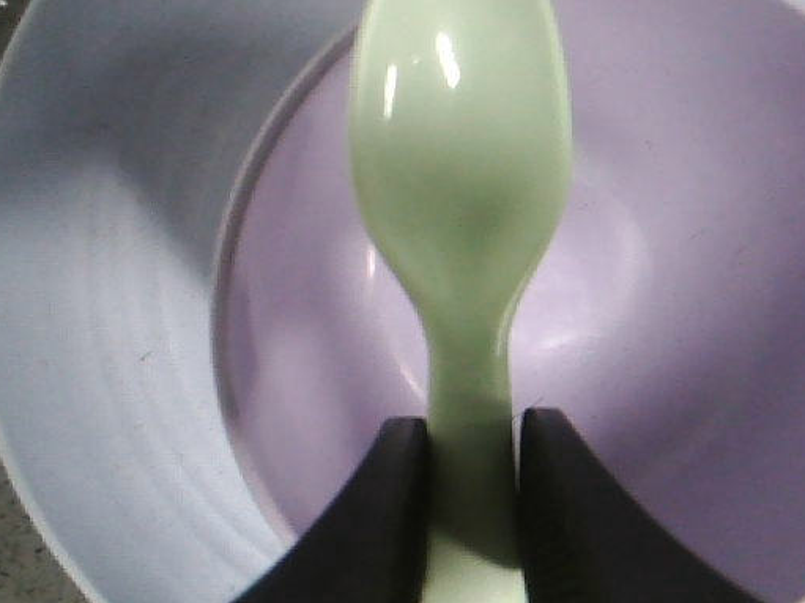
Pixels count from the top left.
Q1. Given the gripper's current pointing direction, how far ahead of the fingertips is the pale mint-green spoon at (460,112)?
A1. 8mm

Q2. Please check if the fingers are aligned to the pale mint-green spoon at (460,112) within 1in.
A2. nope

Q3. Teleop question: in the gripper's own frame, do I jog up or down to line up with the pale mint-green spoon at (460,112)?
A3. up

